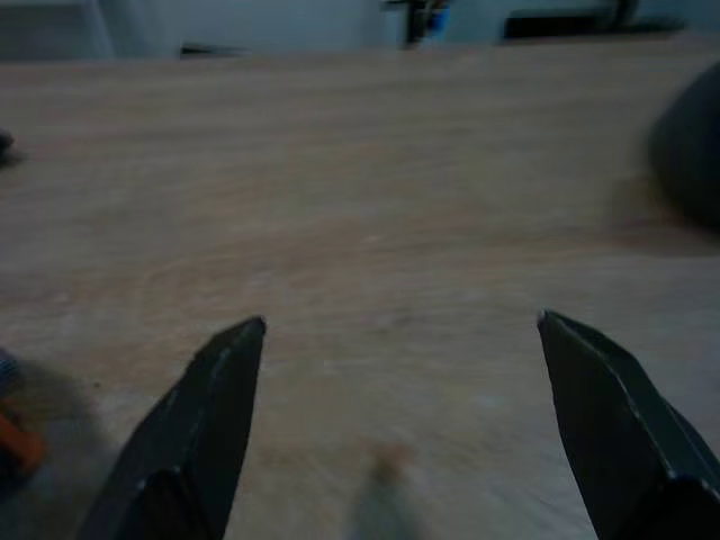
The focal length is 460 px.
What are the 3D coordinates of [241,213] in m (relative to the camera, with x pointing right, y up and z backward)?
(-0.077, 0.033, -0.277)

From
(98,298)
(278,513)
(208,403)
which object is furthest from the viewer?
(98,298)

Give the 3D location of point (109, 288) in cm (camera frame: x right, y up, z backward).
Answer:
(-12.7, -1.0, -22.2)

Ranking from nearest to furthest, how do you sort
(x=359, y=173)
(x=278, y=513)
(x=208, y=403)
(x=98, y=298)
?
(x=208, y=403) → (x=278, y=513) → (x=98, y=298) → (x=359, y=173)

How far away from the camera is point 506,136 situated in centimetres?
36.2

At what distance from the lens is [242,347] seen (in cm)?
9.3

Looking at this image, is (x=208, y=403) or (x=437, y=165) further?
(x=437, y=165)

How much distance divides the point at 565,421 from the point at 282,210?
0.712 feet

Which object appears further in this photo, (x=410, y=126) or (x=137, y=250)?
(x=410, y=126)

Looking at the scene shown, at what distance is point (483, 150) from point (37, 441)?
0.313m

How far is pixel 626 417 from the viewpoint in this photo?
73 millimetres

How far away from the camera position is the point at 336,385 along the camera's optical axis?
176 mm

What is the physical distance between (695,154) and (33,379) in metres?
0.323

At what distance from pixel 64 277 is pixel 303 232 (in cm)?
12.4

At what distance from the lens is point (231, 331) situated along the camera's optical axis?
9.8 centimetres

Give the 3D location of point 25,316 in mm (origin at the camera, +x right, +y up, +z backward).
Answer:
(-157, -23, -206)

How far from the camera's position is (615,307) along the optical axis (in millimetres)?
208

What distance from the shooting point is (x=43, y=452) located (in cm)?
15.4

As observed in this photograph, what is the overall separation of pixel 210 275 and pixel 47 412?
90mm

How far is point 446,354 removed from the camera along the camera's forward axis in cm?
18.7

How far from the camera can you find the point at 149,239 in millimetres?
255

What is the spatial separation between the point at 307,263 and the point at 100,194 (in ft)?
0.538
